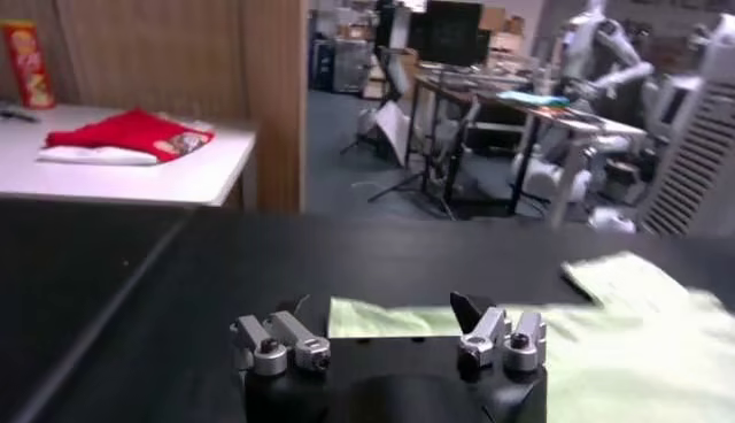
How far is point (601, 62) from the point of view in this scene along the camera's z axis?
2.594 m

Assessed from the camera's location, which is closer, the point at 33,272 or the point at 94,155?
the point at 33,272

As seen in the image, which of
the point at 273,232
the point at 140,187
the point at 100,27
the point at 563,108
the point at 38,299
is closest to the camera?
the point at 38,299

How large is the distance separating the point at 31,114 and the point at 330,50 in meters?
6.153

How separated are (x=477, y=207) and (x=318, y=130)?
7.098 feet

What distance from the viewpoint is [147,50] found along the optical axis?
116.2cm

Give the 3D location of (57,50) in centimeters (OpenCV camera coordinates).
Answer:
(-90.6, -47.5, 109.1)

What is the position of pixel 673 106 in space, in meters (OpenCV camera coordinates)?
(1.382, -0.481, 1.688)

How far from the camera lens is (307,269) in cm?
47.8

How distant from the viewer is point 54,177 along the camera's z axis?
63.7 centimetres

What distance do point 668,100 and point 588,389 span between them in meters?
1.919

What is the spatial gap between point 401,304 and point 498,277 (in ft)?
0.508

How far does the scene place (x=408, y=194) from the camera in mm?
2736

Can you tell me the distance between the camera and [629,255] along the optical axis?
59.2cm

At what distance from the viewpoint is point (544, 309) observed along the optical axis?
1.484 ft

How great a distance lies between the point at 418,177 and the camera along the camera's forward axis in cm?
280.9

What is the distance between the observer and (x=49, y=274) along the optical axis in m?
0.418

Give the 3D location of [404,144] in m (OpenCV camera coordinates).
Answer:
(0.328, -0.613, 3.381)

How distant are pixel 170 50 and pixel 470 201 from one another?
2035mm

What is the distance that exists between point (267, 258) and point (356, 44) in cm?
608.8

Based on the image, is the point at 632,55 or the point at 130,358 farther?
the point at 632,55

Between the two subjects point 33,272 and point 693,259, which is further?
point 693,259

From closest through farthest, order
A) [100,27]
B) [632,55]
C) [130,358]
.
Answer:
[130,358] → [100,27] → [632,55]
